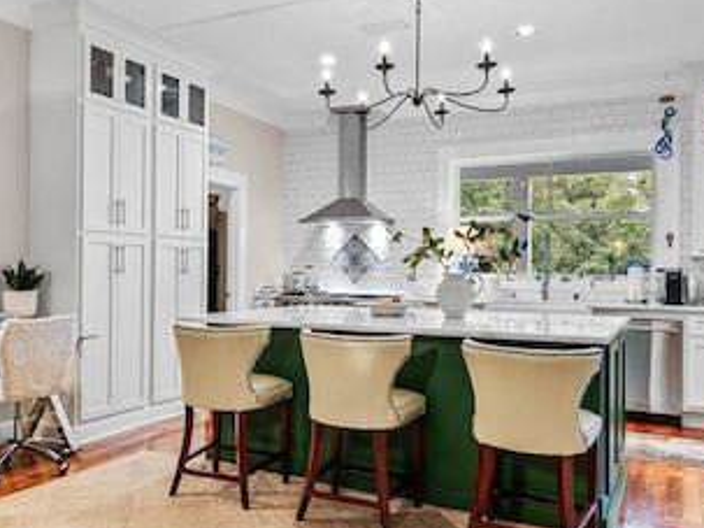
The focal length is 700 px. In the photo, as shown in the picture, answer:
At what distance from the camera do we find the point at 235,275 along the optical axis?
22.4ft

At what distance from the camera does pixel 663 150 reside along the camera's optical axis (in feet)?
20.4

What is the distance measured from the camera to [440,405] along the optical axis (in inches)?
133

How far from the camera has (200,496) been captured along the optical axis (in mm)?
3455

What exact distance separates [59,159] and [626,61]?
4433mm

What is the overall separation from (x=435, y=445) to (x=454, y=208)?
3.98 metres

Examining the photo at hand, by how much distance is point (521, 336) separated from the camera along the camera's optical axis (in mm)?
3066

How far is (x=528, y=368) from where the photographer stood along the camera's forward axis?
105 inches

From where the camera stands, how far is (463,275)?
380cm

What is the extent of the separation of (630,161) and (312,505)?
464 centimetres

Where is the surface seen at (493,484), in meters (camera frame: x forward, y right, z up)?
(3.21, 0.63, -1.01)

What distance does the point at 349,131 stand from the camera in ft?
23.9

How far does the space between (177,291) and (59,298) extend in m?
1.13

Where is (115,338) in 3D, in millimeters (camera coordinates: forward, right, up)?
(4683, -1652, -517)

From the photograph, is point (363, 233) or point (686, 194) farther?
point (363, 233)

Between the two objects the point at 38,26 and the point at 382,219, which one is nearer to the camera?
the point at 38,26

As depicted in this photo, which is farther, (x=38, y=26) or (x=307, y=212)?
(x=307, y=212)

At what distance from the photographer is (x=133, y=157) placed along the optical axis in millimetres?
4862

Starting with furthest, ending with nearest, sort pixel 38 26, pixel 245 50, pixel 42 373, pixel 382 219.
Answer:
pixel 382 219, pixel 245 50, pixel 38 26, pixel 42 373

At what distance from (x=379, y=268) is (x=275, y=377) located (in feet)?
12.6

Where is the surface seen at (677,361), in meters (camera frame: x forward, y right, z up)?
(5.61, 2.49, -0.76)

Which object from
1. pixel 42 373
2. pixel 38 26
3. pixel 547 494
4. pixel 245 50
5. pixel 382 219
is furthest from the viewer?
pixel 382 219

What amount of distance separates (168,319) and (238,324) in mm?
1911
